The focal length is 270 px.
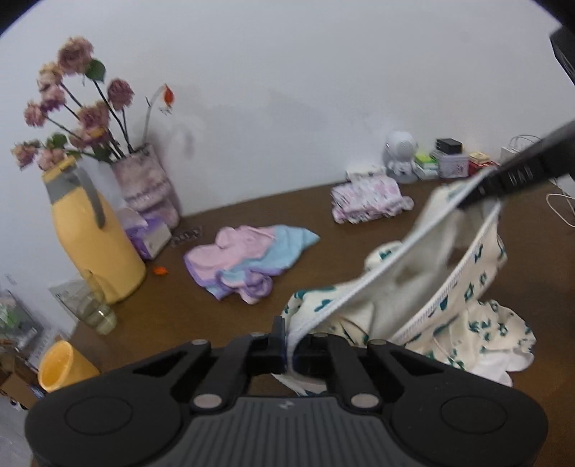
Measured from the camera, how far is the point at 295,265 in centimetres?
46.8

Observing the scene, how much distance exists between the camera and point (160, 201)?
0.623 m

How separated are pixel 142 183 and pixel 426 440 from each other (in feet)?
2.285

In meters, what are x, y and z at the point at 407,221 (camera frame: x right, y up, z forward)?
(0.245, 0.076, 0.501)

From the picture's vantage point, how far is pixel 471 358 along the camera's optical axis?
244mm

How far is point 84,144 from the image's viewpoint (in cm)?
41.7

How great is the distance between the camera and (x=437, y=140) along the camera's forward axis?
24.48 inches

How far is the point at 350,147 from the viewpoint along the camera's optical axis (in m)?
0.658

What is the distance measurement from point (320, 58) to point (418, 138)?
347mm

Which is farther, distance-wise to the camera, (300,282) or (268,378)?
(300,282)

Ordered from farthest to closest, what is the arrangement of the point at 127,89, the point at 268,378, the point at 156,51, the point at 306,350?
the point at 156,51 → the point at 127,89 → the point at 268,378 → the point at 306,350

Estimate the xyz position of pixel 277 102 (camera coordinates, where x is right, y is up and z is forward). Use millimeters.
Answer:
(-24, 388, 581)

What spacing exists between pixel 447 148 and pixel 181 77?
28.54 inches

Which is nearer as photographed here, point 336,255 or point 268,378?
point 268,378

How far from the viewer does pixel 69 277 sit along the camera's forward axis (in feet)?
2.905

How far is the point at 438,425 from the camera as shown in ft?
0.148

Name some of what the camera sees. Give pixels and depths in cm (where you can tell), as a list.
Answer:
- cream garment [413, 280]
- brown table [180, 316]: 42.3 cm
